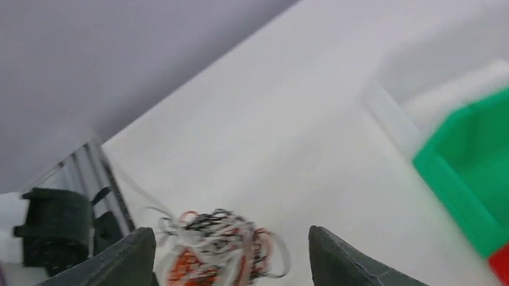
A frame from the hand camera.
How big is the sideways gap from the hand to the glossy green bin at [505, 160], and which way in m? 0.279 to the right
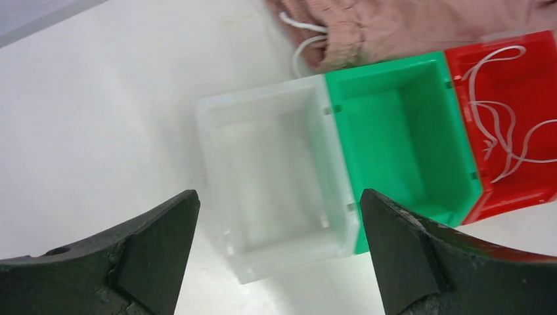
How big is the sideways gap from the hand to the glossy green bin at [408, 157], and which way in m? 0.152 to the right
